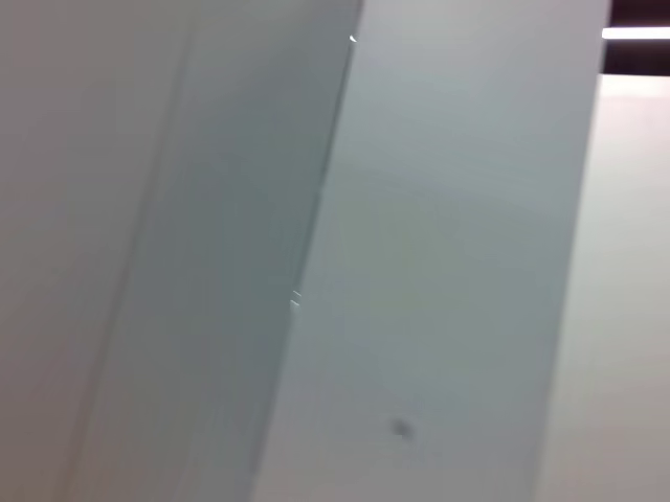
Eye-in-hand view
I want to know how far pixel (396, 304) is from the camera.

984 millimeters.

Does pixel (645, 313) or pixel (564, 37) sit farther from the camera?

Pixel (645, 313).

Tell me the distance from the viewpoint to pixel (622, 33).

3459 millimeters.

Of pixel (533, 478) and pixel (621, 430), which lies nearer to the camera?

Pixel (533, 478).

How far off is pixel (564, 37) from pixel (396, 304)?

538 millimeters.

